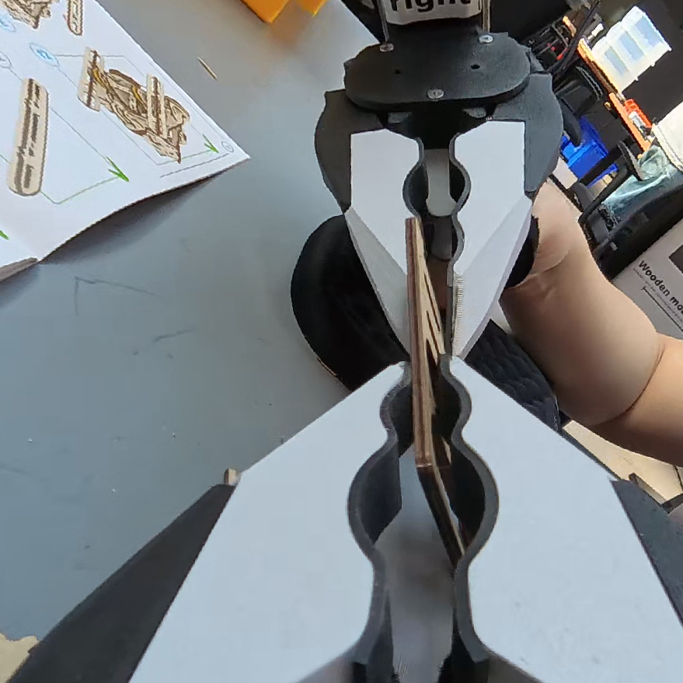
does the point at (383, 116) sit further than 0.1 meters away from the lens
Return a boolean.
True
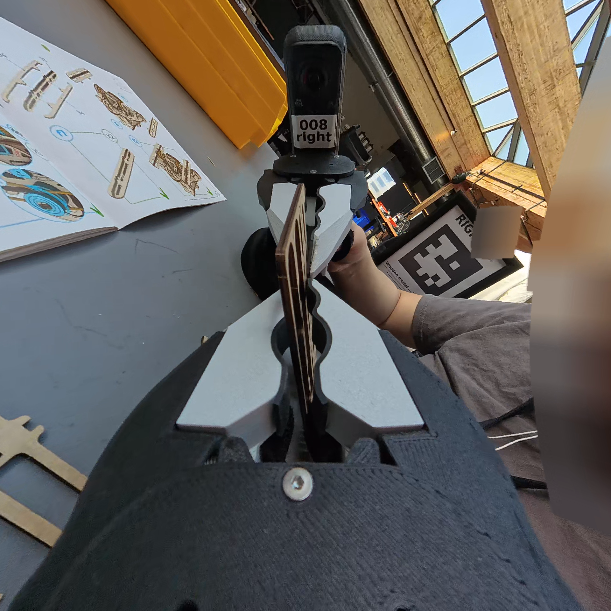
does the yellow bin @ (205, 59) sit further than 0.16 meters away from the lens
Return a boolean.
True
